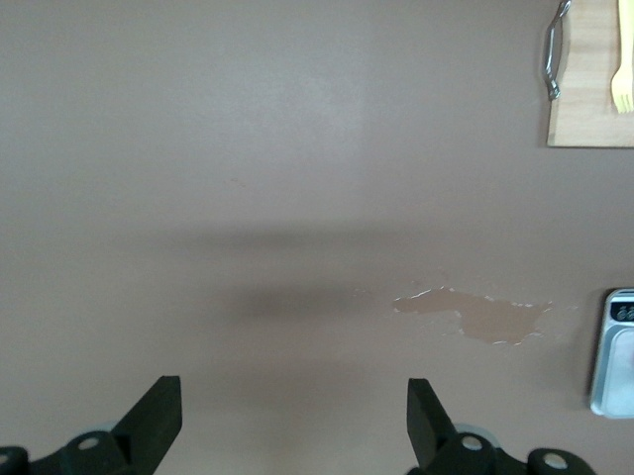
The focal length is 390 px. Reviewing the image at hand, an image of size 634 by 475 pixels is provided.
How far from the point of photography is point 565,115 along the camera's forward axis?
0.495 m

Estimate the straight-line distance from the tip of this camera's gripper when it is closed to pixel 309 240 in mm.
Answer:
359

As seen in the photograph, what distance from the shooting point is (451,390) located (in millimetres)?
579

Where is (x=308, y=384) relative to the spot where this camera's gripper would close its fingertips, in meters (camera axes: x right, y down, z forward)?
(-0.006, 0.147, 0.397)

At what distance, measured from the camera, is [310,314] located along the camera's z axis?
53.9 centimetres

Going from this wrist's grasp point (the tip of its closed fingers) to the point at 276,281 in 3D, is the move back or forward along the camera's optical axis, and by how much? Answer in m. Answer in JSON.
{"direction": "forward", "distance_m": 0.362}

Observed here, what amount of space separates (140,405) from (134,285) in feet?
1.426

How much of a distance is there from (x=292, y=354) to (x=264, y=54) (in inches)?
15.76

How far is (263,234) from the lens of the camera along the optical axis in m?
0.511

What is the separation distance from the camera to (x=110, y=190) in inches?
19.16

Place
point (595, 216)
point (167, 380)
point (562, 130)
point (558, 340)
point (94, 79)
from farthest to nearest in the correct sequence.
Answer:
point (558, 340) → point (595, 216) → point (562, 130) → point (94, 79) → point (167, 380)

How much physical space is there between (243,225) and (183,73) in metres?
0.199

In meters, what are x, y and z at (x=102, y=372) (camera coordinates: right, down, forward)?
(-0.307, 0.185, 0.537)

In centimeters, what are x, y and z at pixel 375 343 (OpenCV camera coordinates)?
(8.1, 14.8, 55.5)

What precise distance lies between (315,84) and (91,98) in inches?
10.77

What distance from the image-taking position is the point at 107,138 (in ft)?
1.554

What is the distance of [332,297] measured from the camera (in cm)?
53.6

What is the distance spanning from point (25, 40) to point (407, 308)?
0.582 m

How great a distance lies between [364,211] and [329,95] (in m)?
0.154

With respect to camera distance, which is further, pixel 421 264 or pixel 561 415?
pixel 561 415

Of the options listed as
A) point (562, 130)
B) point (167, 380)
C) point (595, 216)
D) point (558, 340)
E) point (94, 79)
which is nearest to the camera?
point (167, 380)

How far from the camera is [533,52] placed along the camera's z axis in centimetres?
48.5

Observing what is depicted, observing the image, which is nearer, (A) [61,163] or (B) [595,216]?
(A) [61,163]

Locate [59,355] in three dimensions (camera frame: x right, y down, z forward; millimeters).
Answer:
(-361, 158, 527)

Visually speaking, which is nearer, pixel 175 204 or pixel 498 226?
pixel 175 204

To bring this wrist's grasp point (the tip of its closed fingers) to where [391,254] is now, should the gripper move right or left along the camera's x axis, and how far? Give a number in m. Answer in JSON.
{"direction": "right", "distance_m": 0.109}

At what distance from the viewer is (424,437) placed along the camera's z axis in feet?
0.413
